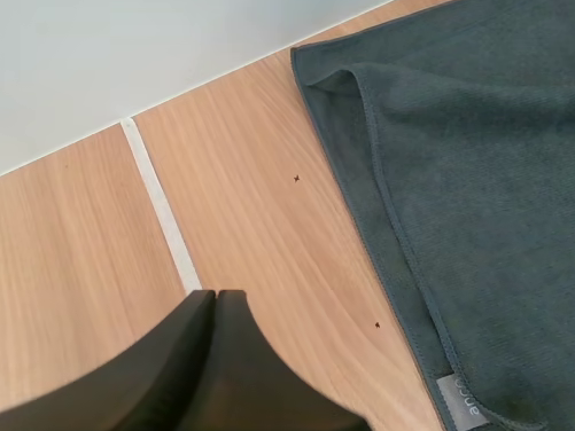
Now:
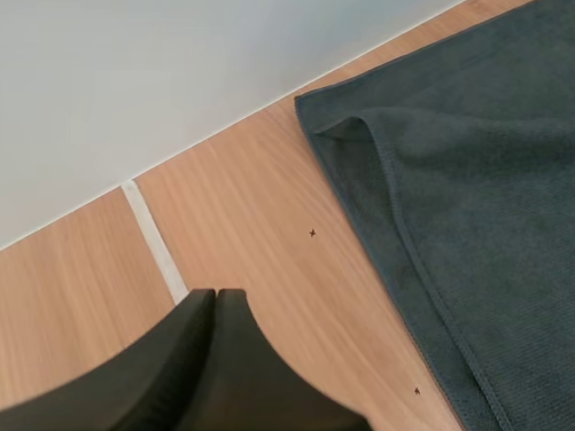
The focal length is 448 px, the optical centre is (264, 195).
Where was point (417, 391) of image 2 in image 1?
[377, 325]
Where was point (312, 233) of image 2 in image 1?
[296, 178]
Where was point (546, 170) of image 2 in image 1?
[521, 135]
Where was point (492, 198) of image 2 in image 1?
[467, 158]
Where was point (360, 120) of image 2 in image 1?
[350, 74]
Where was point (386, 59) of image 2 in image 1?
[383, 20]
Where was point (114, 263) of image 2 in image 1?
[109, 193]
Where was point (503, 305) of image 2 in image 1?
[464, 254]
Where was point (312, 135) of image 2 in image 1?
[305, 87]
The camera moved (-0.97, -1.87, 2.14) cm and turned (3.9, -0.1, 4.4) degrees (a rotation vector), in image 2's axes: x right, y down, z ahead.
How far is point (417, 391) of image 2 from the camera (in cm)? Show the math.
Match in image 1: (377, 325)
Lens distortion: small
Corrected for the turn = (377, 325) rotated by (-3.9, 0.1, -4.4) degrees = (391, 349)
Parallax in y = 349 − 391 = -42 px
Pixels from centre = 349 − 195 = 154 px
Depth = (focal length × move down − pixels from centre × move ahead) ÷ parallax = (448 × (-1.87) − 154 × 2.14) ÷ (-42) = (-837.76 − 329.56) ÷ (-42) = -1167.32 ÷ (-42) = 27.8 cm
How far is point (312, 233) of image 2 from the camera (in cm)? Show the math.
Match in image 1: (296, 178)
Lens distortion: small
Corrected for the turn = (296, 178) rotated by (-3.9, 0.1, -4.4) degrees = (297, 206)
Parallax in y = 206 − 233 = -27 px
Pixels from centre = 206 − 195 = 11 px
Depth = (focal length × move down − pixels from centre × move ahead) ÷ parallax = (448 × (-1.87) − 11 × 2.14) ÷ (-27) = (-837.76 − 23.54) ÷ (-27) = -861.3 ÷ (-27) = 31.9 cm
